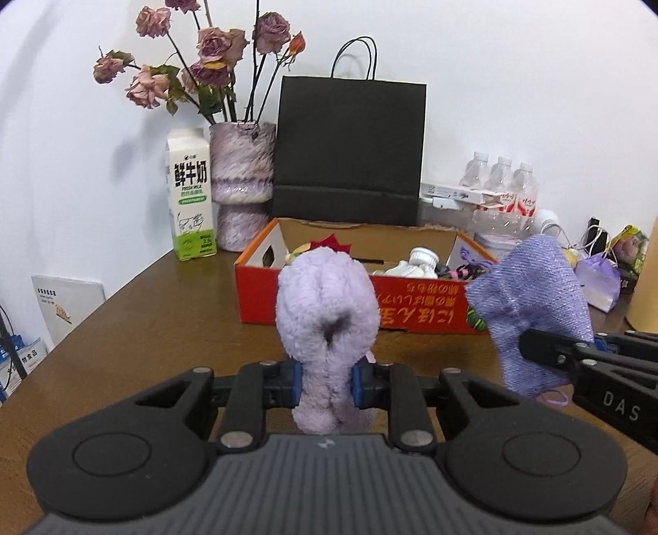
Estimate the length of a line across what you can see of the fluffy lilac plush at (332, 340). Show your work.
Real span ≈ 3.7 cm
Opposite edges: (281, 340), (375, 340)
Apparent span = 375 - 281 = 94 px
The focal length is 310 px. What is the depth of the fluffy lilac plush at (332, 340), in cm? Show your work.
Distance from the camera = focal length * real span / apparent span = 310 * 3.7 / 94 = 12.2 cm
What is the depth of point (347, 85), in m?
0.452
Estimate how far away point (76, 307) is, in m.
0.765
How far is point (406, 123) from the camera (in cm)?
46.0
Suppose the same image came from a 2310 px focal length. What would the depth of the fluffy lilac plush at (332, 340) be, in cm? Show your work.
Distance from the camera = focal length * real span / apparent span = 2310 * 3.7 / 94 = 90.9 cm
